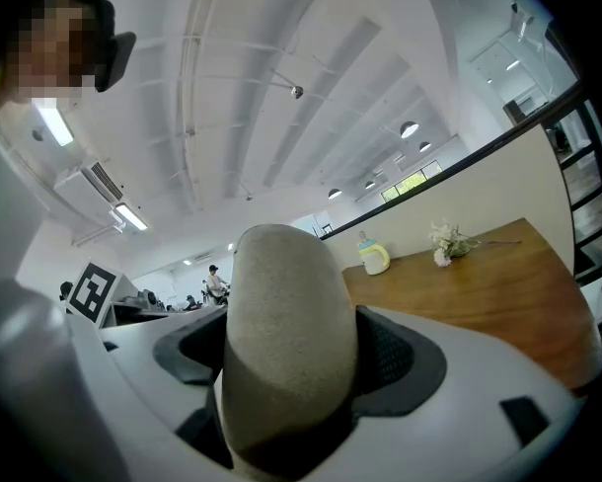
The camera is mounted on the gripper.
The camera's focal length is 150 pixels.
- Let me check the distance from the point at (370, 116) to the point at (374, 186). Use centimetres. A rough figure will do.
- approx 303 cm
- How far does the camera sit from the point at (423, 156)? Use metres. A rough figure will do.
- About 4.00 m from the camera.
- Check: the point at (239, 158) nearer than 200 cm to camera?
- no
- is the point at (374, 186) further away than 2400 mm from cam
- yes
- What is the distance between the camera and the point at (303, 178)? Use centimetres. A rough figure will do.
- 519 cm, roughly.
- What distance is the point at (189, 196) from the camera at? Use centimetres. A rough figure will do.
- The point at (189, 196) sits about 302 cm away.
